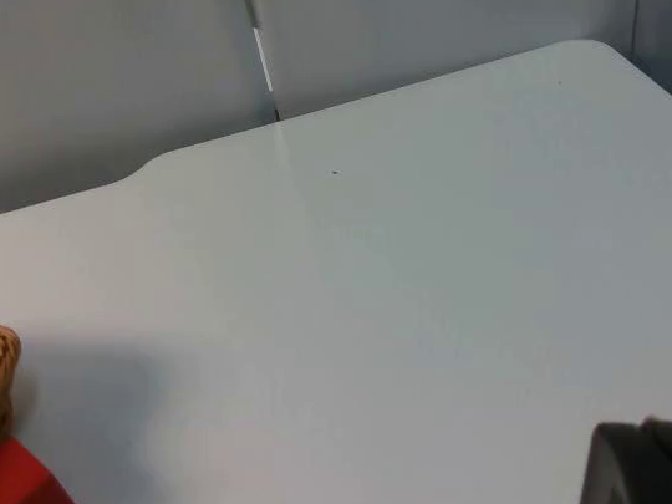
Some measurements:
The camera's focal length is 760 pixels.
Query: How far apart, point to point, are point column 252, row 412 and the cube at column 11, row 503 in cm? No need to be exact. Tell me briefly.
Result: Estimated: 15 cm.
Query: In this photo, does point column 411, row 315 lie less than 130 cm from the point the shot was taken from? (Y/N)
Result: Y
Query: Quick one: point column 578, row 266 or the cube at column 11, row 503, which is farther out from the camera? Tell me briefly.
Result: Farther: point column 578, row 266
